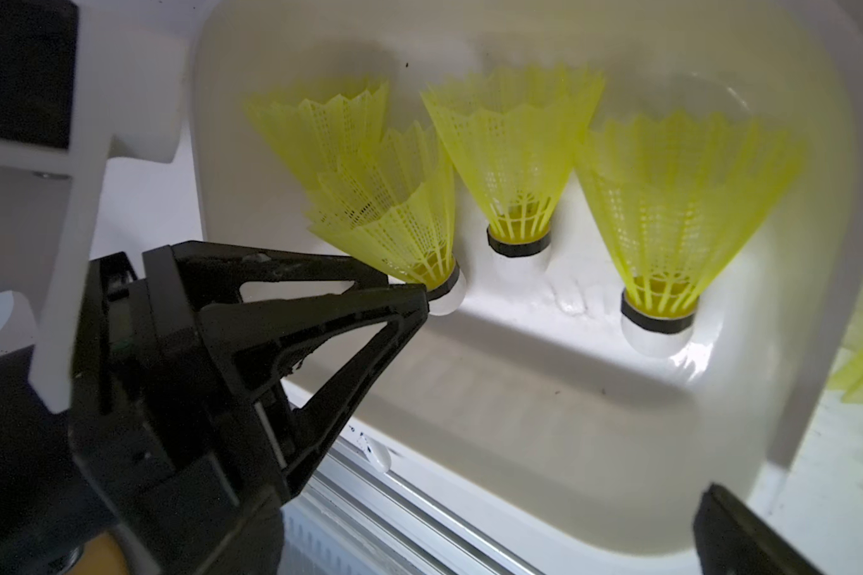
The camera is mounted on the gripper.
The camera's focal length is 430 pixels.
In the end effector frame, the vertical misalignment between the approach axis and the white storage box seen at x=862, y=152 is seven centimetres up.
In the left-right direction, the white storage box seen at x=862, y=152 is displaced from the claw by eight centimetres to the right.
